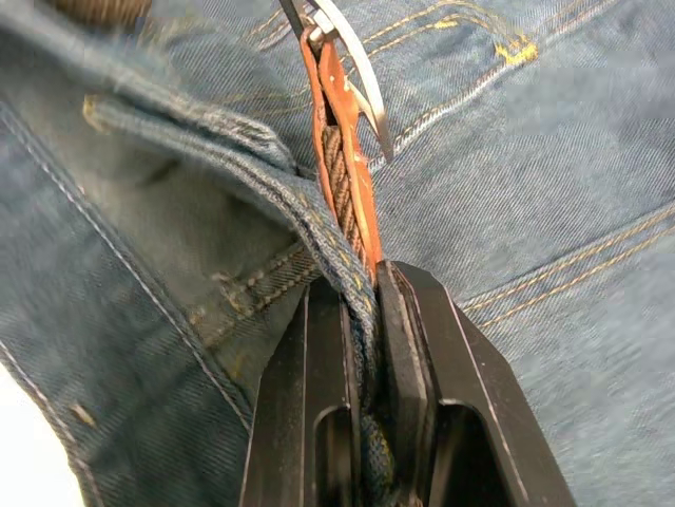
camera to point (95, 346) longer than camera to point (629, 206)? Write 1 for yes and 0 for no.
0
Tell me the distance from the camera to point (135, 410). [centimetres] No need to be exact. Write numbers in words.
Ten centimetres.
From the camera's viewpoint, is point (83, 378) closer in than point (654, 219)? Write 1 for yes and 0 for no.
1
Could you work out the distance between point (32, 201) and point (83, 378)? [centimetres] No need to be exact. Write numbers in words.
Six centimetres.
